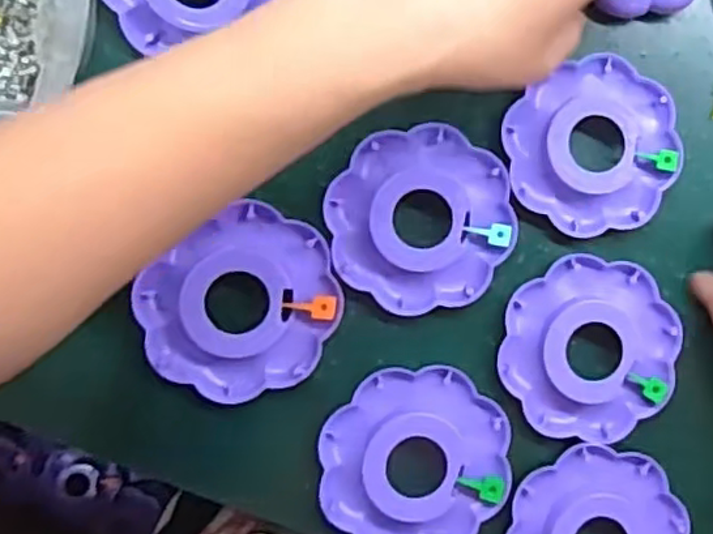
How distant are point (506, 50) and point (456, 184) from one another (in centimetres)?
9.3

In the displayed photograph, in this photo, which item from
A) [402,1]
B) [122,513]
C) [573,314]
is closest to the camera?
[402,1]

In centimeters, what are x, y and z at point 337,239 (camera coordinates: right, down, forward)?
(-0.7, -1.4, 36.9)

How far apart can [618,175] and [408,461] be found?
16.3 centimetres

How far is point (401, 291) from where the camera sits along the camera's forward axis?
0.371m

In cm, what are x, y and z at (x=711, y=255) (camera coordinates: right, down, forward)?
(17.8, -0.4, 36.7)

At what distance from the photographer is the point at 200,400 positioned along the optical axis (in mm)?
380

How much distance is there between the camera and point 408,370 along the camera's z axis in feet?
1.220

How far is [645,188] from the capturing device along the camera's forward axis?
359 mm

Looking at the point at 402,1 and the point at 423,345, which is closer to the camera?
the point at 402,1

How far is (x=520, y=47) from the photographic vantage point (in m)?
0.280

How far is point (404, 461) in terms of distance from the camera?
0.370m

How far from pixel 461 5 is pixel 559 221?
0.135 meters

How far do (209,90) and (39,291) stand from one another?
0.265ft

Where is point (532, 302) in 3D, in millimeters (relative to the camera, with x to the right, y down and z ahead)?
(85, 17, 368)

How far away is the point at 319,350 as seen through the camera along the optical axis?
0.373 metres

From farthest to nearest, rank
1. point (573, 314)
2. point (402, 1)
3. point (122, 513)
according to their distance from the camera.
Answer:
point (122, 513) > point (573, 314) > point (402, 1)

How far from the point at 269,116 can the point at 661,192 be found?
0.201 metres

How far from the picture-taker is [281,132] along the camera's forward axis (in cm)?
26.1

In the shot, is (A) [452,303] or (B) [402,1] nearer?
(B) [402,1]

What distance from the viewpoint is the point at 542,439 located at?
1.217ft

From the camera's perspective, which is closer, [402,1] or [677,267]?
[402,1]

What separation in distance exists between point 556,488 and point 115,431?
0.201 metres
